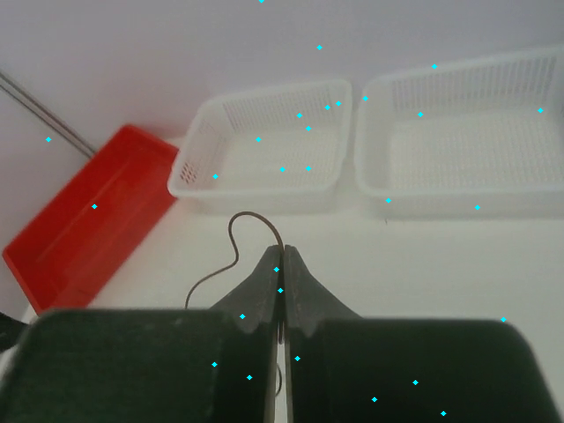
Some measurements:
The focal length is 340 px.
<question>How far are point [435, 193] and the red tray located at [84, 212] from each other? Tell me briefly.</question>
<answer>About 84.6cm, straight-line.</answer>
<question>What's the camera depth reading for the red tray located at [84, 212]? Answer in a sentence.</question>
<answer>It's 89.6cm away.</answer>
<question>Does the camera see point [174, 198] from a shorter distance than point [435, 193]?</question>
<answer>No</answer>
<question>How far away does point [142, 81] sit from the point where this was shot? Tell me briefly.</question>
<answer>Looks like 77.3cm.</answer>
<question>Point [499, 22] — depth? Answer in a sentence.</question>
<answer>That's 55.7cm.</answer>
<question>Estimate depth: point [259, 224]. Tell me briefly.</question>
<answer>Close to 68.7cm.</answer>
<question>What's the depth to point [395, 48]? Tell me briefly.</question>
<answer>Roughly 62.0cm.</answer>
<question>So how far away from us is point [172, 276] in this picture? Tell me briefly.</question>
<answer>Approximately 69.3cm.</answer>
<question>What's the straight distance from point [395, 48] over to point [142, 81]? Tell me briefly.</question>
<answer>Approximately 54.4cm.</answer>
